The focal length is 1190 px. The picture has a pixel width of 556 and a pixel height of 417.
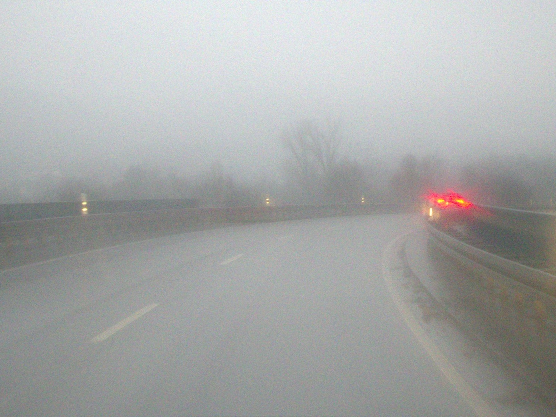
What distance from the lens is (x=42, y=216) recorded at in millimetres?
30023

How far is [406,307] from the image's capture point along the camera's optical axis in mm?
15948

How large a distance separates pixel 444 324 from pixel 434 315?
0.56 m

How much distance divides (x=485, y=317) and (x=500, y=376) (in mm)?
722

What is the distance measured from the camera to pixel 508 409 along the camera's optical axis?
8.47 m

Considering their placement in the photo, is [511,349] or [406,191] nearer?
[511,349]

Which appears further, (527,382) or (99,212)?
(99,212)

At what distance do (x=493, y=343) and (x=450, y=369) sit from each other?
1622 mm

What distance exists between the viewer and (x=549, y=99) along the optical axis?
10.4 meters

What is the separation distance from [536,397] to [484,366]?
1.95 metres

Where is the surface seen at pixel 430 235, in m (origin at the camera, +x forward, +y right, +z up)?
(29.06, 3.72, -0.65)

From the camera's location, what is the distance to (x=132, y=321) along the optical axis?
44.5ft

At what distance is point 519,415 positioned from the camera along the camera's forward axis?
828 cm

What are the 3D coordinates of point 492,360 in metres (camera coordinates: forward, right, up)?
(10.88, 1.95, -1.38)

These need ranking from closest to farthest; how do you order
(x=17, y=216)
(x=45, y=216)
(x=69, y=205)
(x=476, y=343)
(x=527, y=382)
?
1. (x=527, y=382)
2. (x=476, y=343)
3. (x=17, y=216)
4. (x=45, y=216)
5. (x=69, y=205)

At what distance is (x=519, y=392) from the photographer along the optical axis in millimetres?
9156

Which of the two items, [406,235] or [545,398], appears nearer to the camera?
[545,398]

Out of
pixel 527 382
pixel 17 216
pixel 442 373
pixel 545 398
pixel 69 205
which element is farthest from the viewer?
pixel 69 205

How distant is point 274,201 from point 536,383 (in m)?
47.1

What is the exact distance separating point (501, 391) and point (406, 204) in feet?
65.7

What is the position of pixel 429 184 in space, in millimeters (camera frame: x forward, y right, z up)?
(29122, 3707, 595)

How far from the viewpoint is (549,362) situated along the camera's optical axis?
33.9 feet

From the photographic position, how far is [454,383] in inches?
381
